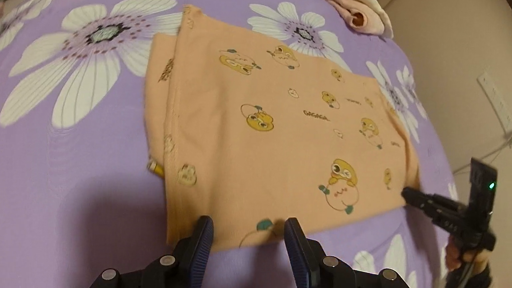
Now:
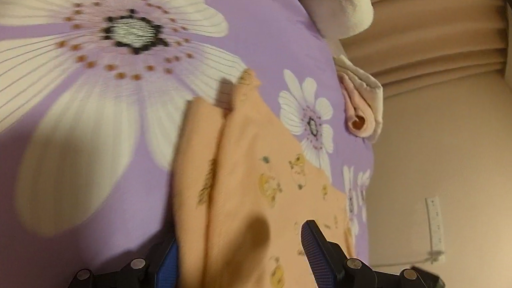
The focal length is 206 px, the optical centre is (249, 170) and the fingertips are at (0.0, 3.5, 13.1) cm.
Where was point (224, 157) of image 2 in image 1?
[178, 54]
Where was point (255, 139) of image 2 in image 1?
[213, 41]
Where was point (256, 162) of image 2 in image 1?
[217, 53]
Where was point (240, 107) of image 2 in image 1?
[189, 29]
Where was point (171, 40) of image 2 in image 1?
[132, 25]
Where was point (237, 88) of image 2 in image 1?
[183, 19]
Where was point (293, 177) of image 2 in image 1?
[277, 60]
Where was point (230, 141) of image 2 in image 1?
[182, 45]
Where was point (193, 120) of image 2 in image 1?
[154, 47]
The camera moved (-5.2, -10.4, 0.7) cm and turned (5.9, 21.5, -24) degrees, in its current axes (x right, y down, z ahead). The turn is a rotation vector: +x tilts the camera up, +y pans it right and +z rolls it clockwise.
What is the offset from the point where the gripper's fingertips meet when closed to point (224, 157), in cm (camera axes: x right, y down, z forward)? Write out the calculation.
In image 1: (178, 54)
Lens distortion: too large to triangulate
Depth by eye: about 12.5 cm
Right of the camera = (x - centre x) * depth / focal length = (224 - 249) * 12.5 / 206 = -1.5 cm
Down from the camera = (y - centre y) * depth / focal length = (157 - 170) * 12.5 / 206 = -0.8 cm
Offset = (right, down, depth) - fingertips = (-1.5, -0.8, 12.5) - (0.0, 3.5, 13.1) = (-1.5, -4.3, -0.6) cm
Between the fingers? no
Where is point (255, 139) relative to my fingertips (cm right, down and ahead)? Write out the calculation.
In image 1: (213, 41)
Lens distortion: too large to triangulate
Depth by eye: about 16.3 cm
Right of the camera = (x - centre x) * depth / focal length = (255 - 249) * 16.3 / 206 = 0.5 cm
Down from the camera = (y - centre y) * depth / focal length = (139 - 170) * 16.3 / 206 = -2.5 cm
Offset = (right, down, depth) - fingertips = (0.5, -2.5, 16.3) - (0.0, 3.5, 13.1) = (0.5, -6.0, 3.2) cm
Between the fingers? no
